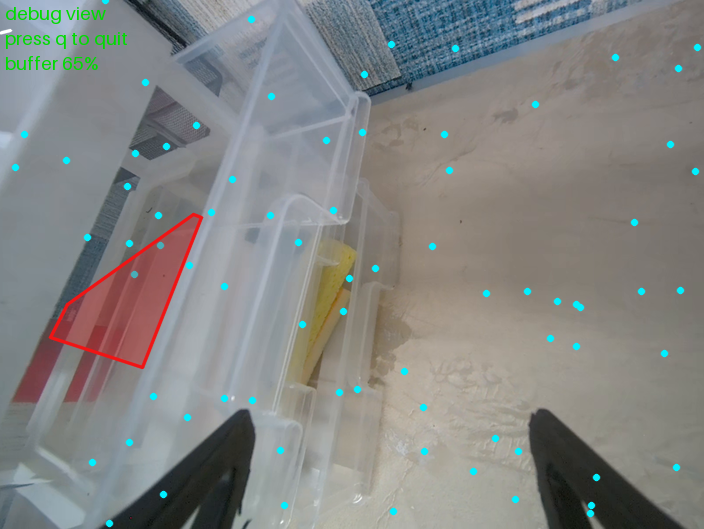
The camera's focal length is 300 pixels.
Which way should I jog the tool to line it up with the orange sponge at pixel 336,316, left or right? left
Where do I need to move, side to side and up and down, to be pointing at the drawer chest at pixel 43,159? left 13.5 cm and up 7.0 cm
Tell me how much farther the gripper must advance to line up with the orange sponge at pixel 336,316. approx. 17.2 cm
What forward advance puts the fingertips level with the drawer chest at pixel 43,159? approx. 5.4 cm
